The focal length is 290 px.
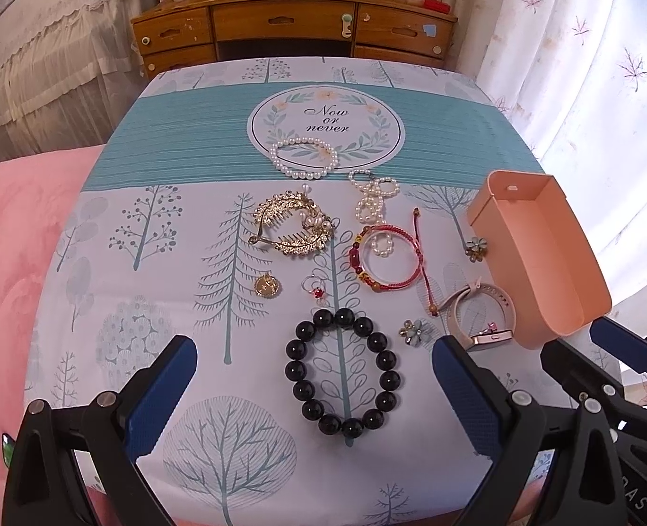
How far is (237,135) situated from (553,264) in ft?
1.350

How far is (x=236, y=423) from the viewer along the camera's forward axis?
0.180 m

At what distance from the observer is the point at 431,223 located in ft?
0.896

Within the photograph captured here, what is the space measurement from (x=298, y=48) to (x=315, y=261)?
936mm

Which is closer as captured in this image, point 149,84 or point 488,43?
point 149,84

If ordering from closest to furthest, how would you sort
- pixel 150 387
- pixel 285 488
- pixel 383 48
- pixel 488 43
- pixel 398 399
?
pixel 150 387
pixel 285 488
pixel 398 399
pixel 488 43
pixel 383 48

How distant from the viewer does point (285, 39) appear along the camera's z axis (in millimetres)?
778

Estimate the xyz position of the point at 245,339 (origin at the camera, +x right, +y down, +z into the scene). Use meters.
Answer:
(-0.059, 0.059, 0.211)

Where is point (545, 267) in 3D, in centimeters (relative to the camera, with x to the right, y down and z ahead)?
(24.7, 0.8, 25.4)

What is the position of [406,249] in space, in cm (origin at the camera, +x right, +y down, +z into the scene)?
(7.6, -1.2, 25.7)

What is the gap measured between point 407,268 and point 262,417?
17.0cm

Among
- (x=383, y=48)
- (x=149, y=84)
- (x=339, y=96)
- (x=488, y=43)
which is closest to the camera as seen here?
(x=339, y=96)

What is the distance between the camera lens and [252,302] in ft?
0.736

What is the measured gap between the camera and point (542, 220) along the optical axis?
285 millimetres

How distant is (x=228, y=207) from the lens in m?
0.270

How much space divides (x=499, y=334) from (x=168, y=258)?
0.962 feet

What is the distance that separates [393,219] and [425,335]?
11.4 cm

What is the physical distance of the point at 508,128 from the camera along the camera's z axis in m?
0.387

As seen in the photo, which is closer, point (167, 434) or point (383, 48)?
point (167, 434)

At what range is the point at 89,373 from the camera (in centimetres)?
18.0

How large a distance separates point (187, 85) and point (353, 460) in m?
0.567

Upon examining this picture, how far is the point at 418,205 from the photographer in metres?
0.283
